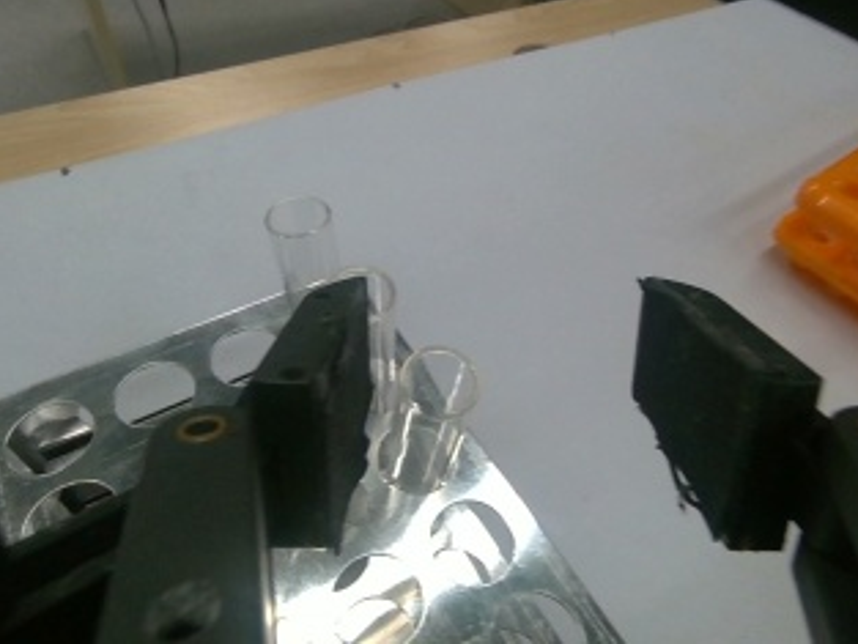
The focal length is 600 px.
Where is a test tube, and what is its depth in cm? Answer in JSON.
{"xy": [300, 228], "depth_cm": 13.6}
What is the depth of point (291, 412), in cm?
7.3
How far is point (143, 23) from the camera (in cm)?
135.8
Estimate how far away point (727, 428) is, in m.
0.076
